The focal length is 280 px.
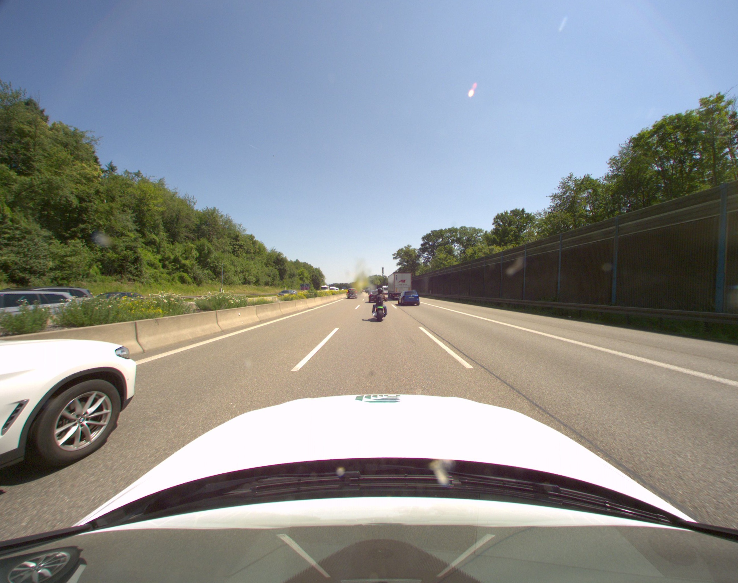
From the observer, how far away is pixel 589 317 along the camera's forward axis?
1351cm

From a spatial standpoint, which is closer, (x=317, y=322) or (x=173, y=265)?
(x=317, y=322)

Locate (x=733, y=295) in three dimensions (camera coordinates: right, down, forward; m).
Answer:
(11.66, 0.17, 8.97)

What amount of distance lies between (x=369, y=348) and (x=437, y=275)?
4471cm

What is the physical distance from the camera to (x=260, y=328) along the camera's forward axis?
37.3 ft

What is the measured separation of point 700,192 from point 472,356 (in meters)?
11.4

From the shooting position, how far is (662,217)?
11.3 meters

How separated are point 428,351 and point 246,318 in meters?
9.39

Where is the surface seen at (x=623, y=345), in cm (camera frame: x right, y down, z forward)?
(643, 142, 712)

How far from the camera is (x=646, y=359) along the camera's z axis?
5.72m

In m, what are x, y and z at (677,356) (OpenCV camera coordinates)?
(6.53, 1.42, 5.95)

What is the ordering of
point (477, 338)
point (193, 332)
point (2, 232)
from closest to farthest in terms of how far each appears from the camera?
point (477, 338)
point (193, 332)
point (2, 232)

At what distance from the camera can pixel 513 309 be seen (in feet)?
63.4

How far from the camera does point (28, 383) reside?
2.20 meters

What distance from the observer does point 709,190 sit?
9.74 m

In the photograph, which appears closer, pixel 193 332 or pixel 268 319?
pixel 193 332

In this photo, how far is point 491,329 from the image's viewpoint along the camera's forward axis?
1031cm

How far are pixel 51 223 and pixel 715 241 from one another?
185ft

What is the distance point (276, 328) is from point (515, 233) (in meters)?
77.1

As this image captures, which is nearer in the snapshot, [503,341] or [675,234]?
[503,341]

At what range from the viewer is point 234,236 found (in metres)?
78.1

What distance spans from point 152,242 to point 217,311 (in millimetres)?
50113

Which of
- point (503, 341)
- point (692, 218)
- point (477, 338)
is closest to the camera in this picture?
point (503, 341)
